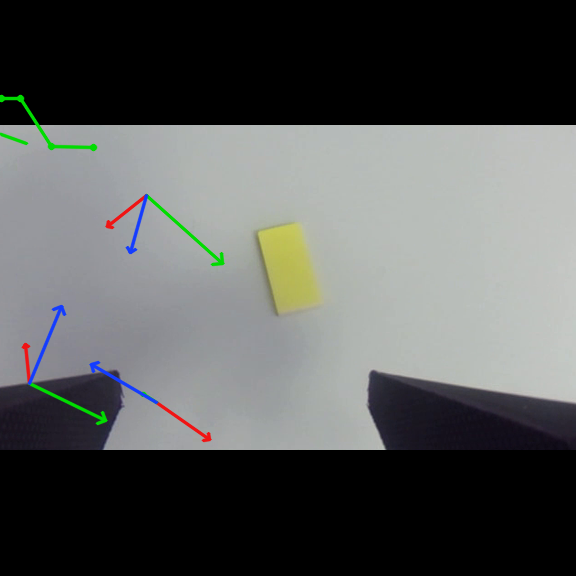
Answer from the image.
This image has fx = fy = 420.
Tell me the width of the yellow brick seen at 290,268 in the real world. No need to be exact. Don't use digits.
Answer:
Two centimetres
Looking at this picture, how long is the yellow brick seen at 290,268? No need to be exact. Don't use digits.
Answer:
Four centimetres
